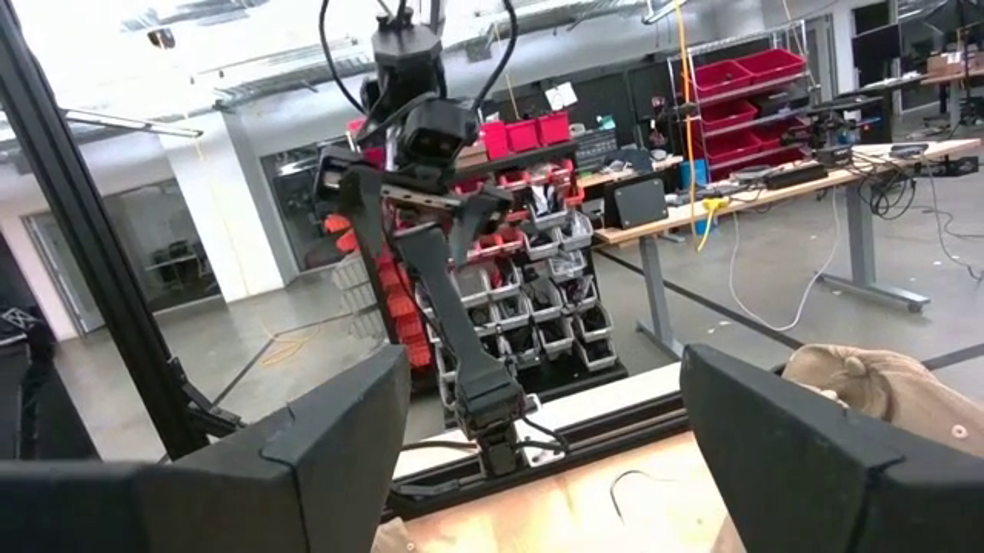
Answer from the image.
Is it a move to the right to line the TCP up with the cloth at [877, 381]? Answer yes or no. yes
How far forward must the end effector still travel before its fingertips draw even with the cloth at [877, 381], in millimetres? roughly 217 millimetres
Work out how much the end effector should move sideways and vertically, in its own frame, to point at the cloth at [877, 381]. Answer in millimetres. right by 272 millimetres, down by 143 millimetres
